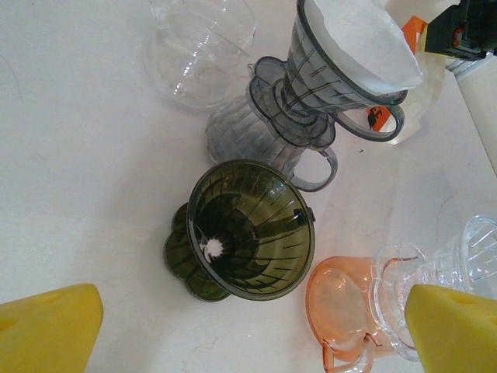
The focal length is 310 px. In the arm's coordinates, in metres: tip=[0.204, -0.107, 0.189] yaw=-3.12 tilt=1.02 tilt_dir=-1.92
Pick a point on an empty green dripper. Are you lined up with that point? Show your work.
Empty green dripper: at (248, 229)
Going straight down, the gripper lands at: (137, 324)
Offset right in the picture: about 0.081 m
Offset up in the picture: about 0.080 m
Picture right, in the arm's axes = (cos(yaw), sin(yaw)) = (cos(-3.12), sin(-3.12)) = (-1.000, -0.022)
Picture up, in the arm's axes = (-sin(yaw), cos(yaw)) = (0.022, -1.000)
Move = offset right * picture right + offset up * picture up = 0.081 * (-1.000, -0.022) + 0.080 * (0.022, -1.000) = (-0.079, -0.082) m
New position = tip + move = (0.204, -0.107) + (-0.079, -0.082) = (0.125, -0.189) m
Length of the move = sqrt((-0.079)^2 + (-0.082)^2) = 0.114 m
Lined up (within 0.02 m)? 0.114 >= 0.02, so no
